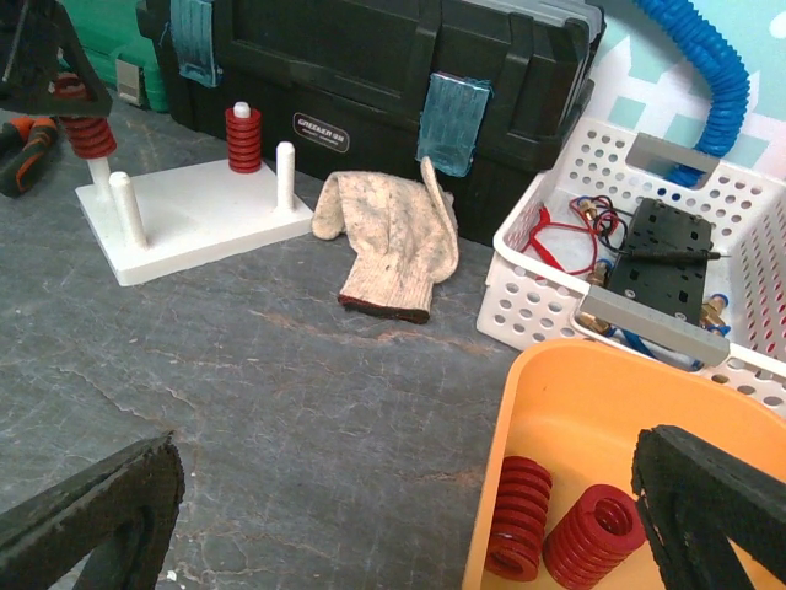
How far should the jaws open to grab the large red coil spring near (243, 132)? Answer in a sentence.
It measures about 1 in.
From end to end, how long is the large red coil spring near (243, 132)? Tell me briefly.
Looks like 2 in.
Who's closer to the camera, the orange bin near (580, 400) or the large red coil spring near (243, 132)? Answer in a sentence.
The closer one is the orange bin.
